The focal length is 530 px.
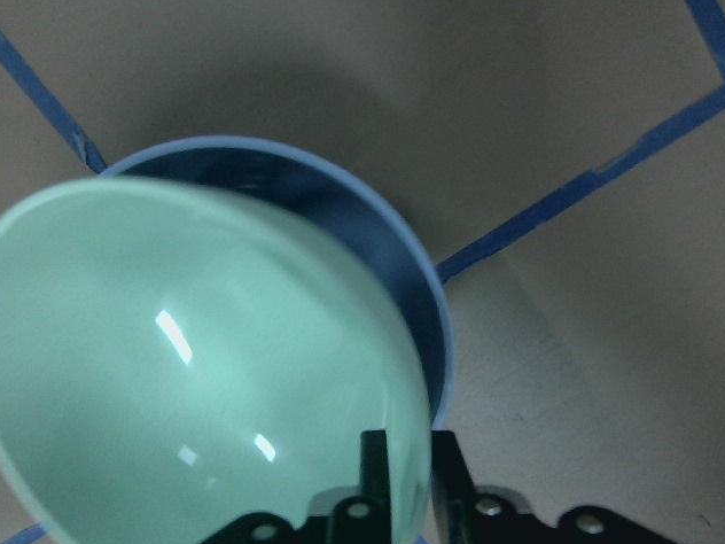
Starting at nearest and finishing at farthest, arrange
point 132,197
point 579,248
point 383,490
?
point 383,490 < point 132,197 < point 579,248

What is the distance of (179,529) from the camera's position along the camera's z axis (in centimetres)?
19.6

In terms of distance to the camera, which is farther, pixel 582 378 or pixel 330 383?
pixel 582 378

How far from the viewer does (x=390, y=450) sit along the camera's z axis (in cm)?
16.8

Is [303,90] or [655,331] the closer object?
[303,90]

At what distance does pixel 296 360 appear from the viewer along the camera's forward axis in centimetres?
21.4

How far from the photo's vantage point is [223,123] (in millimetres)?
229

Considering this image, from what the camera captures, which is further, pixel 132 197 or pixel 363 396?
pixel 363 396

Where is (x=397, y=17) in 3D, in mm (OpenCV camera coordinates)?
(14, -101, 212)

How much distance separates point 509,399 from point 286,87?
0.588 ft

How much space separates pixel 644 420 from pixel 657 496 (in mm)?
48

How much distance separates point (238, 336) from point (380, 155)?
0.097 m

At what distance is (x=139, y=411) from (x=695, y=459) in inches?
10.38

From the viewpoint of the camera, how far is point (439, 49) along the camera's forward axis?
0.214m

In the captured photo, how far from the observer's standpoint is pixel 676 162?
22.2 centimetres

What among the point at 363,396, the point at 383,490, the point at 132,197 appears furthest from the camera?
the point at 363,396

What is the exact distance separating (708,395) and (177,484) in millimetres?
243

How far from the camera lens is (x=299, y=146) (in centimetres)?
23.0

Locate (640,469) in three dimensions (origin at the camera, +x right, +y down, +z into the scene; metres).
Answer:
(0.142, 0.101, 0.270)

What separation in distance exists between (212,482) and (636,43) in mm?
240

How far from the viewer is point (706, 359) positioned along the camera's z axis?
9.77 inches

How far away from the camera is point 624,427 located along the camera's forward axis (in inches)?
10.33

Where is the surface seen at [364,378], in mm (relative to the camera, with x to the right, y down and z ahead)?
(1, 41, 204)
